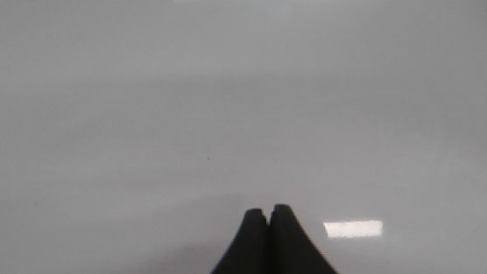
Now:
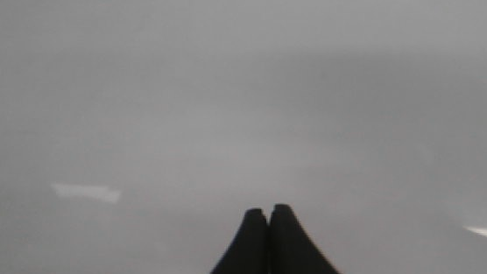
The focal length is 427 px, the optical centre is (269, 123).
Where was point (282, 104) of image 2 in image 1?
out of view
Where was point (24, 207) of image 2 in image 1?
out of view
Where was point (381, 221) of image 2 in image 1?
[172, 101]
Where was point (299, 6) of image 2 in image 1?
out of view
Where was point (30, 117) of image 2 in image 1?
out of view
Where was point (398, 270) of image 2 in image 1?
[196, 153]
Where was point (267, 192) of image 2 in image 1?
[30, 88]
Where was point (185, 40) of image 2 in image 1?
out of view
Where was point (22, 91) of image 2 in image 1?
out of view
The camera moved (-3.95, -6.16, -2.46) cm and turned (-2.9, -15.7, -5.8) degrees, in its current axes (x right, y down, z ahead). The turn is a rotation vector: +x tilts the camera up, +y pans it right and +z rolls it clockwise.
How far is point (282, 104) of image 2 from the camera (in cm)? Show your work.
Same point in image 1: out of view, so can't triangulate
Depth ≈ 20.4 cm
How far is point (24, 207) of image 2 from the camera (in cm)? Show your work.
Same point in image 1: out of view, so can't triangulate
Depth ≈ 24.0 cm
